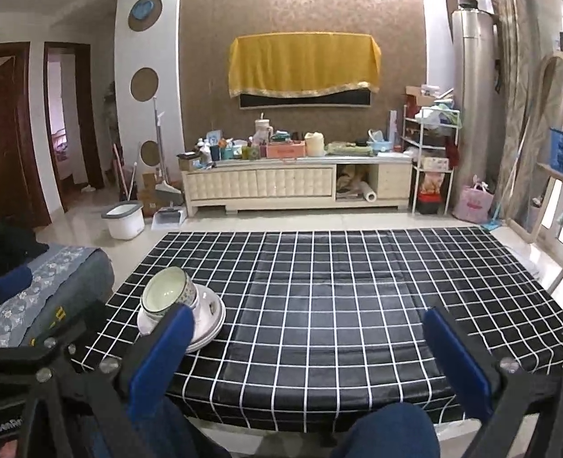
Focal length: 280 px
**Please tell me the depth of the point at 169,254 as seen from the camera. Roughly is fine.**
79 cm

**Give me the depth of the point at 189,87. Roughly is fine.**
203 cm

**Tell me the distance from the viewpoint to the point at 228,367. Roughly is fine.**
43 cm

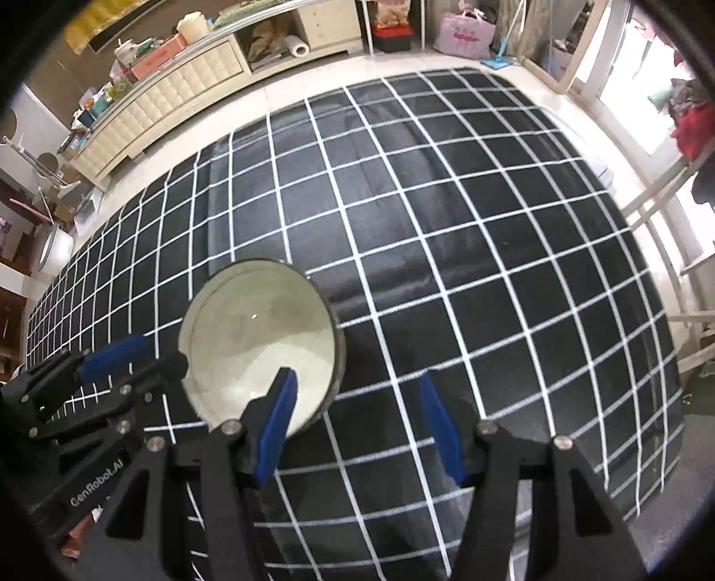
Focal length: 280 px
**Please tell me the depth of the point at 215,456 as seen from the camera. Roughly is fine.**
6 cm

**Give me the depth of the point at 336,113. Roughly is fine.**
25 cm

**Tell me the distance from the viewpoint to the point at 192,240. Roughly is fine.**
24 cm

